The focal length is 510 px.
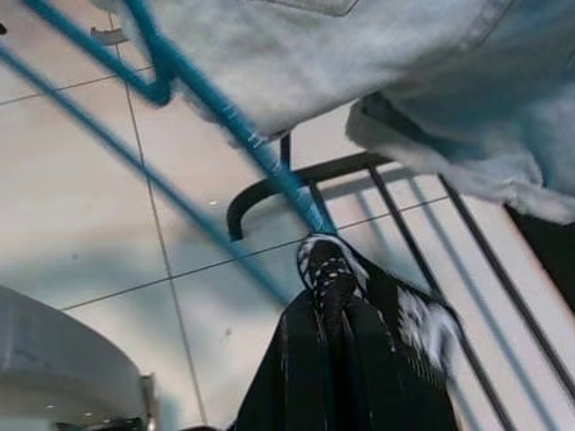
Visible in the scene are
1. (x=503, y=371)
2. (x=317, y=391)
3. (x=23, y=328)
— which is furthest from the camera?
(x=503, y=371)

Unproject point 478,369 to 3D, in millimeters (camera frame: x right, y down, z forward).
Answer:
(280, 226, 741)

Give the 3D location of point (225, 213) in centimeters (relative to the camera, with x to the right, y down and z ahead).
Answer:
(-11.3, -0.2, 93.6)

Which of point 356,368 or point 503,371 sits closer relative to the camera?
point 356,368

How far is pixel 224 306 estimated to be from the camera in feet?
2.738

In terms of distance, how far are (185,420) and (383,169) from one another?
0.552 m

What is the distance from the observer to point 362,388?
0.236ft

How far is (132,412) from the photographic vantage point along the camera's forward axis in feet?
1.444

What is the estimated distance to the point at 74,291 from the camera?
86.6cm

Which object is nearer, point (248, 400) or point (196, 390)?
point (248, 400)

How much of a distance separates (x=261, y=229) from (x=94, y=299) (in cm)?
30.9

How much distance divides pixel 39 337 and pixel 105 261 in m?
0.571

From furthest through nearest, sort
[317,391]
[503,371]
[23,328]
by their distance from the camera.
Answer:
[503,371] > [23,328] > [317,391]

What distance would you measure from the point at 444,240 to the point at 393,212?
0.099 m

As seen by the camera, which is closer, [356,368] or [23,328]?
[356,368]

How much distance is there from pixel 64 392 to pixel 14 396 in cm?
3.8

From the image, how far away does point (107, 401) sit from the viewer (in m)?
0.404

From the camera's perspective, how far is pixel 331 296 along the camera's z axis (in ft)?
0.308

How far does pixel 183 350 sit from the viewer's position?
31.40 inches

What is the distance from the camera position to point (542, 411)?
2.338 feet

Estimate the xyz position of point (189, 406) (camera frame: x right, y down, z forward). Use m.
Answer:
(-0.147, 0.285, 0.746)

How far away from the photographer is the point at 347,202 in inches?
36.71

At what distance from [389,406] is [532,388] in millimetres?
776
